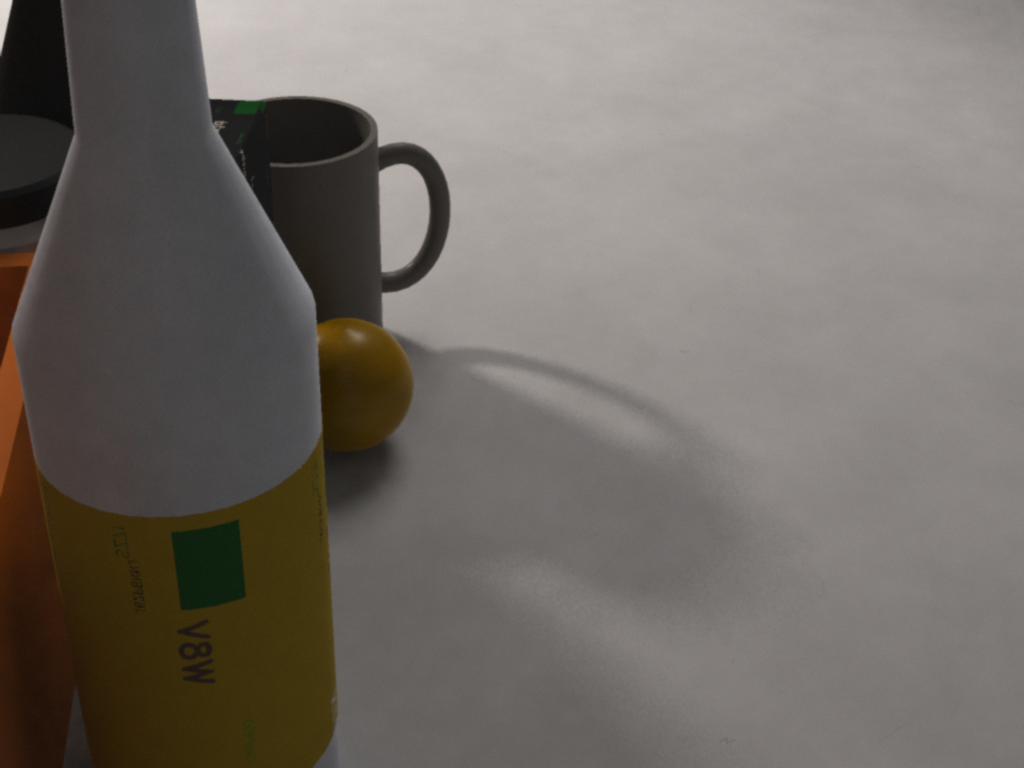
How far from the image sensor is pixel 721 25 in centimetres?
108.7

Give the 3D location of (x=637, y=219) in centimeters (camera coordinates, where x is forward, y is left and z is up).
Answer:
(83.6, -6.9, 9.1)

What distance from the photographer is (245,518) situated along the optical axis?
386 mm

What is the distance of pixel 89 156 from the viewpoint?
349mm

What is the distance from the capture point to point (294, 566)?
1.338 feet

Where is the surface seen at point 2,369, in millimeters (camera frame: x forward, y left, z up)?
(483, 162, 5)

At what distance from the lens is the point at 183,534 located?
0.380 meters

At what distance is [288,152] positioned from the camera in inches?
27.59

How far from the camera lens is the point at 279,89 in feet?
3.189

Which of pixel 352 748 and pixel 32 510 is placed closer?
pixel 32 510

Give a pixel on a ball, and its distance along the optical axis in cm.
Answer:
(361, 384), 61.7 cm

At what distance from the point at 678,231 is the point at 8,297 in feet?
1.295

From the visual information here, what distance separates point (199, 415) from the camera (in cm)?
36.3

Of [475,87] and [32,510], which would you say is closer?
[32,510]

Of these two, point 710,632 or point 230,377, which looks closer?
point 230,377

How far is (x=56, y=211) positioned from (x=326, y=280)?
1.000ft

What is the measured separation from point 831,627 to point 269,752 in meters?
0.233

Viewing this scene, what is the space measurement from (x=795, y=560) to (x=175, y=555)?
0.294 meters
